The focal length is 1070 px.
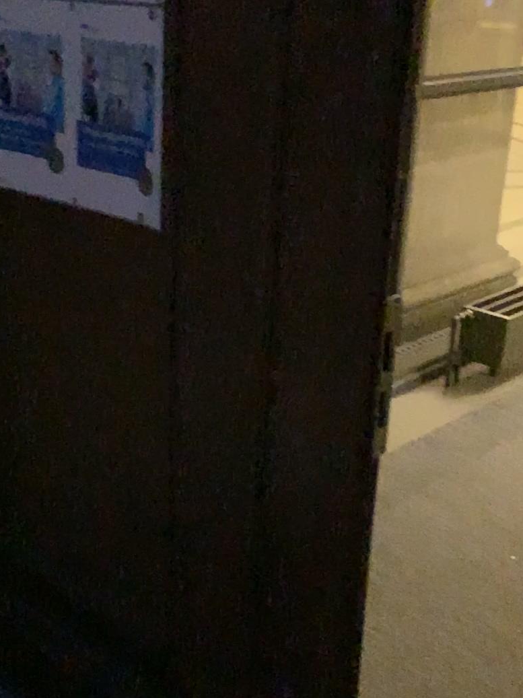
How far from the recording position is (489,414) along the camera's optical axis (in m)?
3.98

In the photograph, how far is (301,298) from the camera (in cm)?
137

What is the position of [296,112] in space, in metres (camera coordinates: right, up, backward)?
(0.04, 0.29, -1.32)

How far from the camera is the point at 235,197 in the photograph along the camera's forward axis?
1409 millimetres

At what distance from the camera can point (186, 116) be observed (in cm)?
144

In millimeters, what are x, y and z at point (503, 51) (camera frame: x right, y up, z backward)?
(1031, 1269, -4621)

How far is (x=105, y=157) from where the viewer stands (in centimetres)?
159

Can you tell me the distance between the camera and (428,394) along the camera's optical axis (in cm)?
414

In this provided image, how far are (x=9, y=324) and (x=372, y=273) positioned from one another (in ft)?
2.60

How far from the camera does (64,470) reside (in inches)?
72.3

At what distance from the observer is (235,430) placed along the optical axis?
1514mm

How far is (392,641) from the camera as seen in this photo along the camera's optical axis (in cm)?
263

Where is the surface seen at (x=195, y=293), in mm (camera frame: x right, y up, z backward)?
(-93, 78, -1507)
